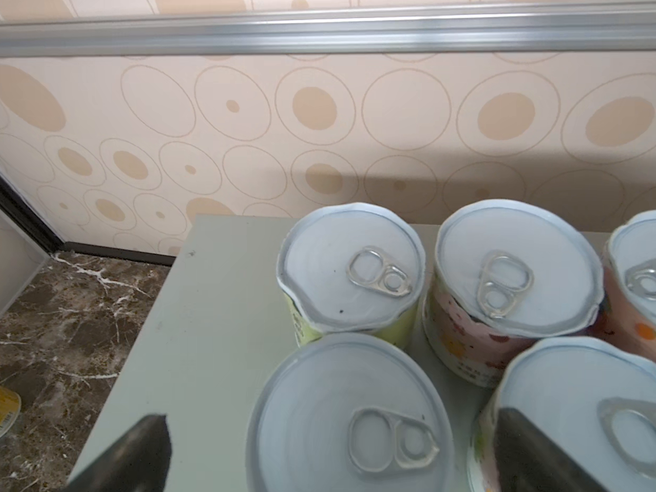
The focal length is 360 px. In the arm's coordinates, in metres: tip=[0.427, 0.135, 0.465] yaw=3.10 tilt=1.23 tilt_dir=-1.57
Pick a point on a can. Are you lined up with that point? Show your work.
Can: at (346, 441)
Where the gripper would land if lowered vertically: (339, 468)
Gap right in the picture ≈ 0.003 m
Gap up in the picture ≈ 0.008 m
Picture right, in the arm's axes = (cos(yaw), sin(yaw)) = (cos(3.10), sin(3.10)) = (-0.999, 0.042)
Picture up, in the arm's axes = (-sin(yaw), cos(yaw)) = (-0.042, -0.999)
Move = gap right × picture right + gap up × picture up = 0.003 × (-0.999, 0.042) + 0.008 × (-0.042, -0.999) = (-0.003, -0.008) m
Goal = tip + move = (0.427, 0.135) + (-0.003, -0.008) = (0.424, 0.127) m
Distance to move = √((-0.003)² + (-0.008)²) = 0.009 m
Lined up (within 0.02 m)? 0.009 < 0.02, so yes
